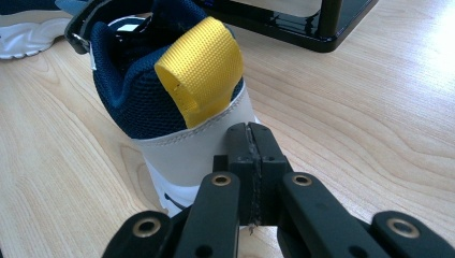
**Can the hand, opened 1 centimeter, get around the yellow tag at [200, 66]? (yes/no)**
no

